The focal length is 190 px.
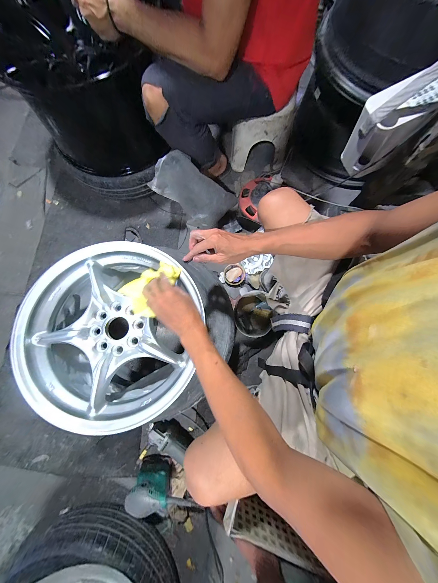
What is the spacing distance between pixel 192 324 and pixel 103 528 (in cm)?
72.1

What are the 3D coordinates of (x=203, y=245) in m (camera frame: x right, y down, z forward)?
(-0.034, -0.102, 0.425)

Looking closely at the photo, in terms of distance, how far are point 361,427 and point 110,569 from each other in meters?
0.76

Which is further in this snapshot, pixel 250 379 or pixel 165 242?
pixel 165 242

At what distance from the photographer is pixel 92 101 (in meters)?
0.58

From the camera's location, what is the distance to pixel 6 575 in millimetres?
537

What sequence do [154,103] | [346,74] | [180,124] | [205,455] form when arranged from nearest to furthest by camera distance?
[205,455] < [154,103] < [180,124] < [346,74]

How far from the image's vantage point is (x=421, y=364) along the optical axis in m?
0.16

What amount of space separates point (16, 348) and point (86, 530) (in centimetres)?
58.6

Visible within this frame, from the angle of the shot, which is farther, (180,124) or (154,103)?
(180,124)

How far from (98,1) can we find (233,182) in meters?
0.57

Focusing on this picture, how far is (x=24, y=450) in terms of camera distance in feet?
2.30

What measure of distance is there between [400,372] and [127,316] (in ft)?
1.56

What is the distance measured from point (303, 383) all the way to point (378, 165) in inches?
23.88

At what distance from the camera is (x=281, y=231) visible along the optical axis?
16.11 inches

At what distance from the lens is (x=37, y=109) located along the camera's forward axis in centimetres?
60.3

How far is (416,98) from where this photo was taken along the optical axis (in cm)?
42.4

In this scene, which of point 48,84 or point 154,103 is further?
point 48,84

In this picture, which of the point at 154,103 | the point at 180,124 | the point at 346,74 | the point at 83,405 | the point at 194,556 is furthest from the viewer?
the point at 194,556

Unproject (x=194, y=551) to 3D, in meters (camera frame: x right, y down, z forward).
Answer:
(-0.082, 0.873, 0.650)

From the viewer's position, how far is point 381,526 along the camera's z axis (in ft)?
0.51

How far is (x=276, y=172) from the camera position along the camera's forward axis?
0.88 meters

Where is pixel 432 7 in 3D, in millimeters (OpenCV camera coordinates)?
(447, -597, 406)
